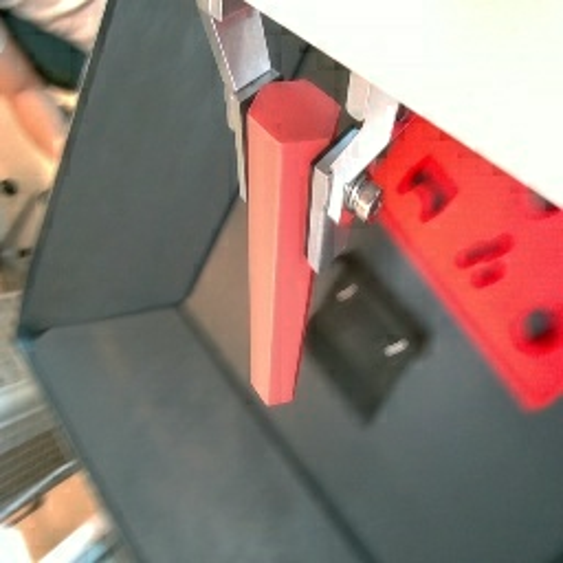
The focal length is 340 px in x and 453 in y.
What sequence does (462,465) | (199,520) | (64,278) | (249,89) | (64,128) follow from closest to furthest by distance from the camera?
(249,89), (462,465), (199,520), (64,278), (64,128)

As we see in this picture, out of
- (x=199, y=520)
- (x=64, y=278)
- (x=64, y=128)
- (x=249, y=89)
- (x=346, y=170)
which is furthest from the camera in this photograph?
(x=64, y=128)

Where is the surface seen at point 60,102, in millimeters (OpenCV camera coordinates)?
(-462, -290, 732)

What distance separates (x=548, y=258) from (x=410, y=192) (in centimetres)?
12.7

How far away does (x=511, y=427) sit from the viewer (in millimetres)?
368

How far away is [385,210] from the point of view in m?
0.36

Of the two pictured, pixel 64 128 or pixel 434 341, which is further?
pixel 64 128

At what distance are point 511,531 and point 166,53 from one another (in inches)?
22.32

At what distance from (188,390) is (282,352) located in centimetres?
35.1

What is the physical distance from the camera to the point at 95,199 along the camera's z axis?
1.503ft

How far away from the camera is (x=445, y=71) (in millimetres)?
63

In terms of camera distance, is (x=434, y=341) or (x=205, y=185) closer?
(x=434, y=341)

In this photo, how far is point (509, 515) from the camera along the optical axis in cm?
37.5

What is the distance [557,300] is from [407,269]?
140mm

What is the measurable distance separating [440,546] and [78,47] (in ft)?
3.14

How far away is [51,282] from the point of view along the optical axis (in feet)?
1.62

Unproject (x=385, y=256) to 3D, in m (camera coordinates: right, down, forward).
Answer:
(0.133, -0.023, 0.412)

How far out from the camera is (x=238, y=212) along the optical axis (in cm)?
49.6

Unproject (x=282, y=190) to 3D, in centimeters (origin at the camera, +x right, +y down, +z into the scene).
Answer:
(0.3, -2.4, 12.2)

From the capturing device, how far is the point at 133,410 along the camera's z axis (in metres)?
0.49

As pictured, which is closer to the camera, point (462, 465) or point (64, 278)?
point (462, 465)

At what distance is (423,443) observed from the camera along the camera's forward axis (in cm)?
40.9

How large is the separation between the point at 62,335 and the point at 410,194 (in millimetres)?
509
